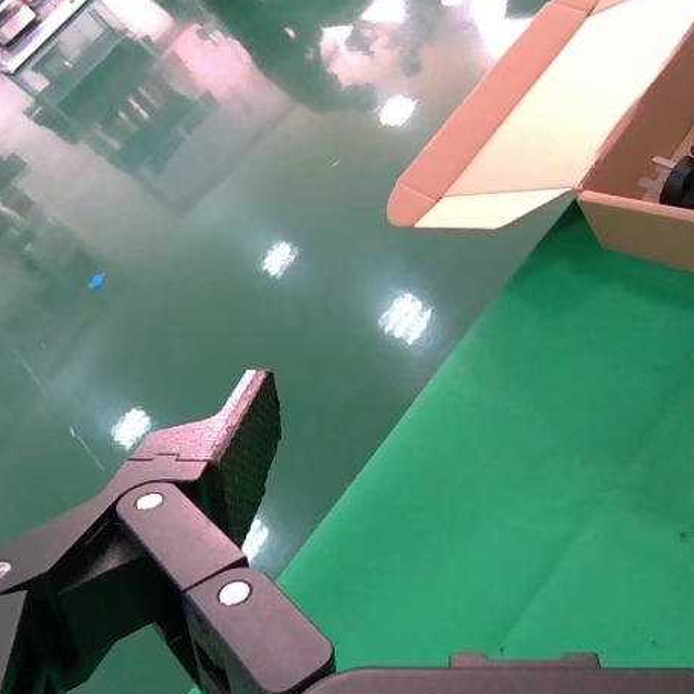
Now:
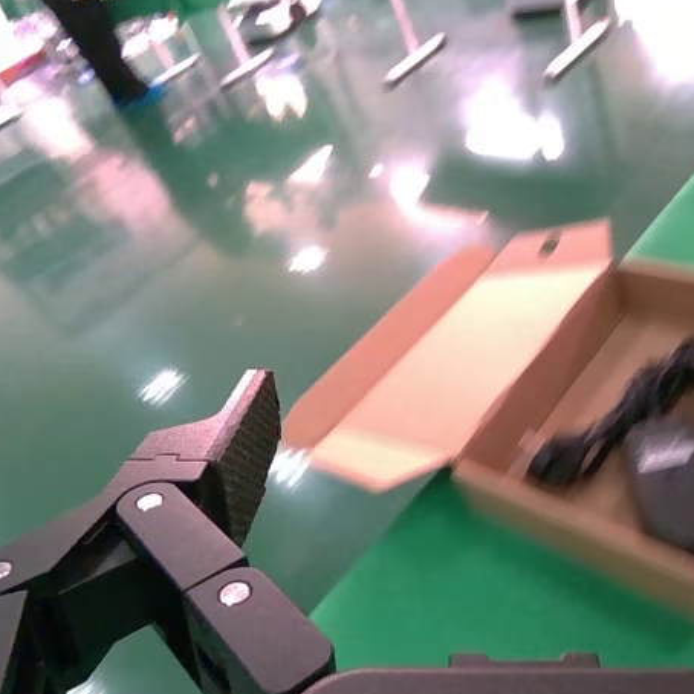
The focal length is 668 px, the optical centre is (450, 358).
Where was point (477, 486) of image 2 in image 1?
[608, 207]
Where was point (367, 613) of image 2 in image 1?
[496, 362]
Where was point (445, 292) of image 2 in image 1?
[547, 42]
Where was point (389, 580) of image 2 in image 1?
[515, 328]
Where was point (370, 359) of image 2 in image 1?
[471, 127]
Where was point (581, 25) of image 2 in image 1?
out of view
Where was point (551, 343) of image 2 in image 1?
[680, 48]
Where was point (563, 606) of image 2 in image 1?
out of view
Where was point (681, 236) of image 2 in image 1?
out of view
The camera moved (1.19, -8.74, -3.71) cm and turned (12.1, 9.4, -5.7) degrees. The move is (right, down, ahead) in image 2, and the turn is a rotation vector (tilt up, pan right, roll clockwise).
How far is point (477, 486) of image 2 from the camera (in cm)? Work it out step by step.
Match in image 1: (608, 207)
Lens distortion: small
Without the rotation = (608, 207) rotated by (-12.1, -9.4, 5.7) degrees = (500, 363)
Disparity in y = 363 − 486 = -123 px
Pixels from centre = 363 − 358 = 5 px
Depth = (focal length × move down − pixels from centre × move ahead) ÷ disparity = (668 × (-8.74) − 5 × (-3.71)) ÷ (-123) = (-5838.32 − (-18.55)) ÷ (-123) = -5819.77 ÷ (-123) = 47.3 cm
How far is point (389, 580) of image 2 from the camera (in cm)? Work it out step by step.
Match in image 1: (515, 328)
Lens distortion: small
Without the rotation = (515, 328) rotated by (-12.1, -9.4, 5.7) degrees = (401, 471)
Disparity in y = 471 − 580 = -109 px
Pixels from centre = 471 − 358 = 113 px
Depth = (focal length × move down − pixels from centre × move ahead) ÷ disparity = (668 × (-8.74) − 113 × (-3.71)) ÷ (-109) = (-5838.32 − (-419.23)) ÷ (-109) = -5419.09 ÷ (-109) = 49.7 cm
